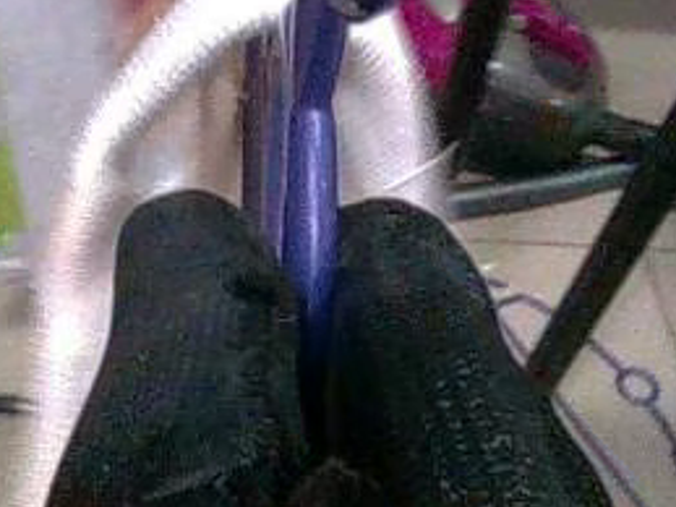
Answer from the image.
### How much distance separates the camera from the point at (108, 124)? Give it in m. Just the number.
0.115

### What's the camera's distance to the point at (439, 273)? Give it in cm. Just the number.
8.0

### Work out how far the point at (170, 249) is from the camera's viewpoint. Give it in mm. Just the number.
81

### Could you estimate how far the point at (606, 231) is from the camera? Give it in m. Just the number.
0.776

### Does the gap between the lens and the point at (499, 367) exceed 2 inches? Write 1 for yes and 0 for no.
1

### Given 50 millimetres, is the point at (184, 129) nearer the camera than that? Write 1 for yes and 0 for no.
0

